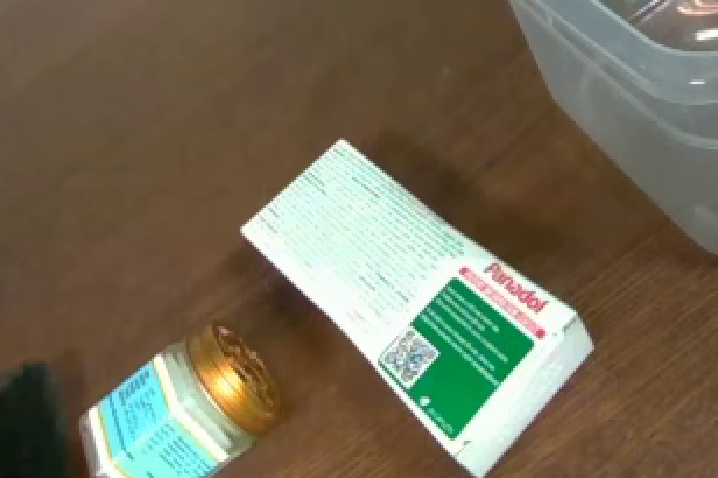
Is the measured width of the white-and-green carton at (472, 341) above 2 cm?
Yes.
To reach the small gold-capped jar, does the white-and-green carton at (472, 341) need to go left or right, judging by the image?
Left.
